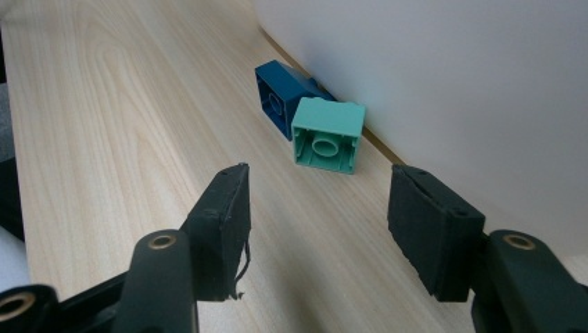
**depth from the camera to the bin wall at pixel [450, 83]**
10.2 centimetres

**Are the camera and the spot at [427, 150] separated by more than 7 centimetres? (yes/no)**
yes

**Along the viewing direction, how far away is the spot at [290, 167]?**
16.3 centimetres

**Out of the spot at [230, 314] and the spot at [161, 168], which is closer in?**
the spot at [230, 314]

